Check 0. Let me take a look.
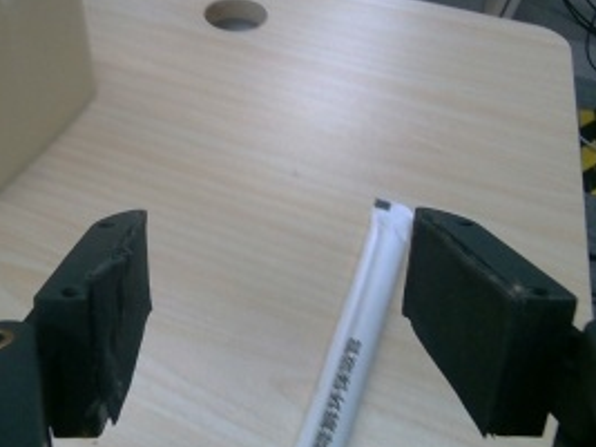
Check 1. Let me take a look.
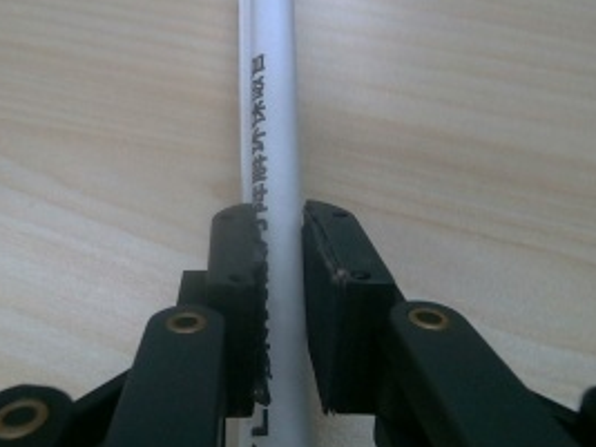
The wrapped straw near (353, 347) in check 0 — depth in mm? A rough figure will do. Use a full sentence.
The camera is separated from the wrapped straw near (353, 347) in check 0 by 212 millimeters.
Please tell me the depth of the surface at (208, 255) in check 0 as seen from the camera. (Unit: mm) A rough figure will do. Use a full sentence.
The image puts the surface at (208, 255) in check 0 at a depth of 240 millimeters.
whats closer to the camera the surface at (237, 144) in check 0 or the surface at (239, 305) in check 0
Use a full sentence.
Between the surface at (237, 144) in check 0 and the surface at (239, 305) in check 0, the lens is nearest to the surface at (239, 305) in check 0.
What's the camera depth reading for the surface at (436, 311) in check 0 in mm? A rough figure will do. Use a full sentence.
The surface at (436, 311) in check 0 is at a depth of 92 millimeters.
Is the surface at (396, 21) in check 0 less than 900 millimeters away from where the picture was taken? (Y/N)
Y
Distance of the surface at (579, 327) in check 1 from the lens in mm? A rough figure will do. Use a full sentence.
The estimated depth of the surface at (579, 327) in check 1 from the camera is 132 millimeters.
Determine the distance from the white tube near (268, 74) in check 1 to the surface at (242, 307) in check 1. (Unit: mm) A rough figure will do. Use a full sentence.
The actual distance between the white tube near (268, 74) in check 1 and the surface at (242, 307) in check 1 is close to 65 millimeters.
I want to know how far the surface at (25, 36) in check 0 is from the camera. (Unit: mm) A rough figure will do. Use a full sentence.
The surface at (25, 36) in check 0 has a depth from the camera of 218 millimeters.
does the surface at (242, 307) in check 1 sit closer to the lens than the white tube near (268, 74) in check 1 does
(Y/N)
Y
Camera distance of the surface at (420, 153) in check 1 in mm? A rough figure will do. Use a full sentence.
From where the picture was taken, the surface at (420, 153) in check 1 is about 154 millimeters away.
